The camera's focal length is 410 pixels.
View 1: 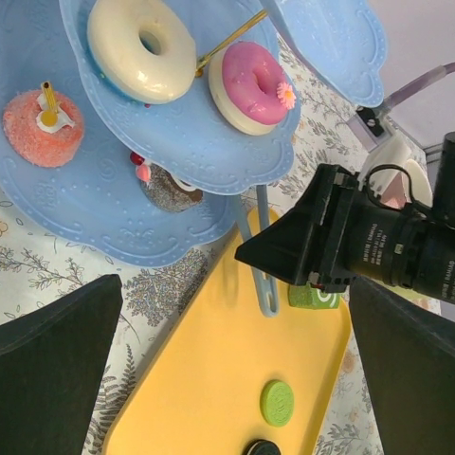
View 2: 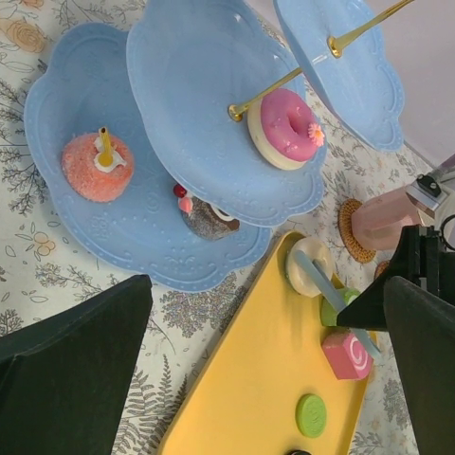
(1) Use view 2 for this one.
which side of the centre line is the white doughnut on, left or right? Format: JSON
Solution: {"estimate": "right"}
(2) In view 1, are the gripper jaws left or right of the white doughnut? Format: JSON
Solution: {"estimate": "right"}
